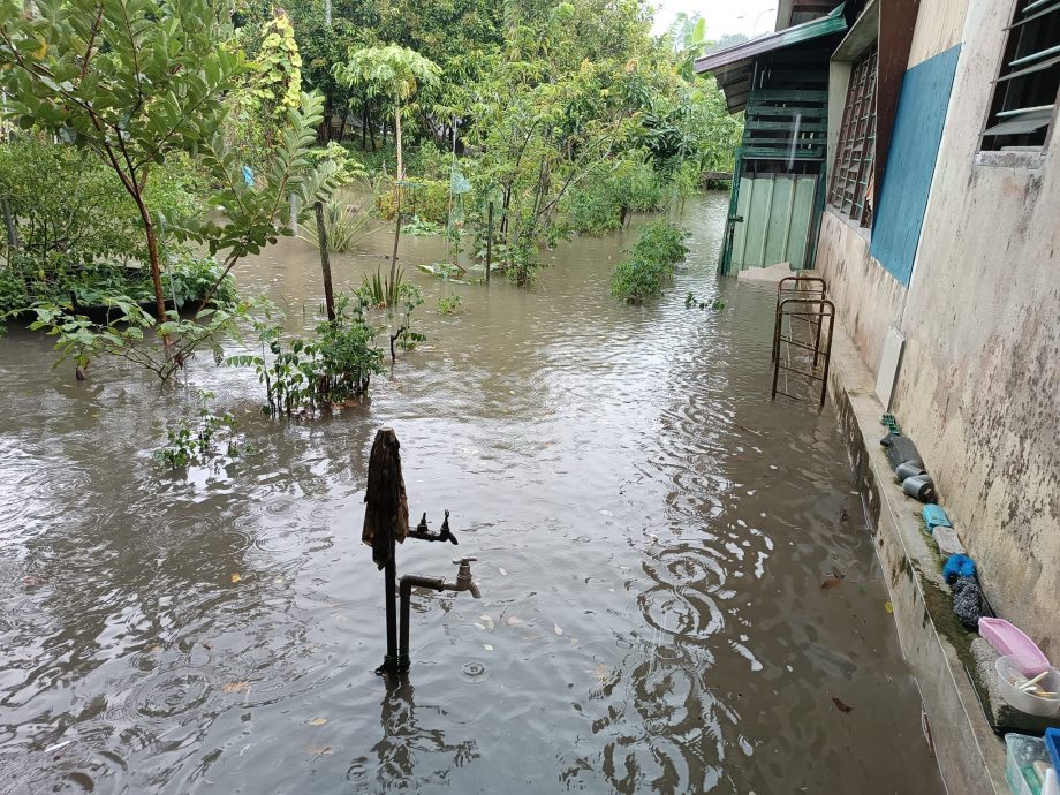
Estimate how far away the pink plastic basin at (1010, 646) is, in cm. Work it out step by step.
Opposite edges: (980, 618), (1050, 669)
Physical size ≈ 34.5 cm
Size in the image = √((1050 − 980)² + (669 − 618)²) = 87 px
Focal length ≈ 710 px
Depth = focal length × physical size ÷ size in the image = 710 × 34.5 ÷ 87 = 281.6 cm
